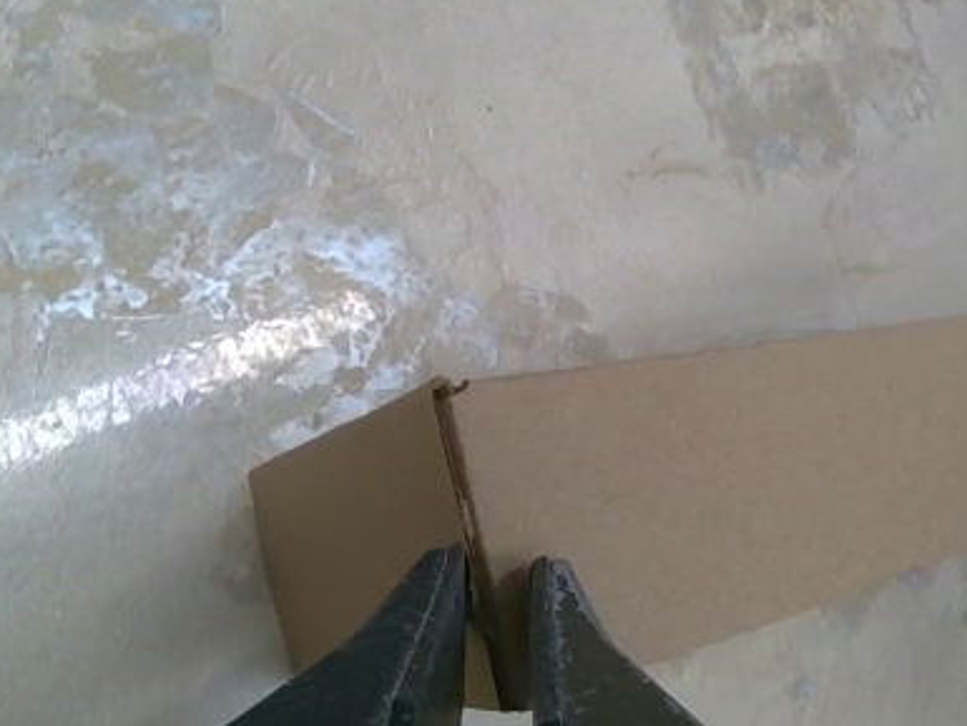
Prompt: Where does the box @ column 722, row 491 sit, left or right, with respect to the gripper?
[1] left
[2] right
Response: [2]

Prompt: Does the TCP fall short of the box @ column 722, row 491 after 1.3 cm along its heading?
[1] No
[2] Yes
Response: [2]

